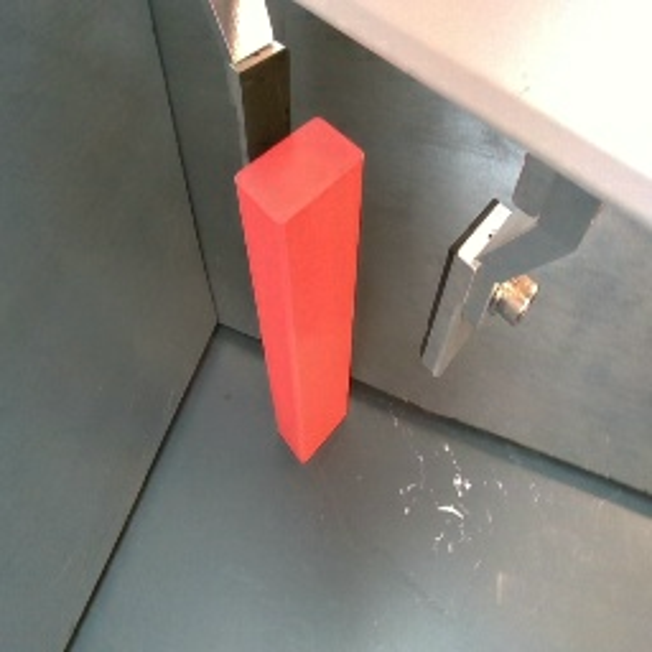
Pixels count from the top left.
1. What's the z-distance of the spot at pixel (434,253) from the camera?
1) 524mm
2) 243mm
2)
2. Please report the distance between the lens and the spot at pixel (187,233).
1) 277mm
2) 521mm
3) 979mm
1)
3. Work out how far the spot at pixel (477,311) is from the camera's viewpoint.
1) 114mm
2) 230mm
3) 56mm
1)
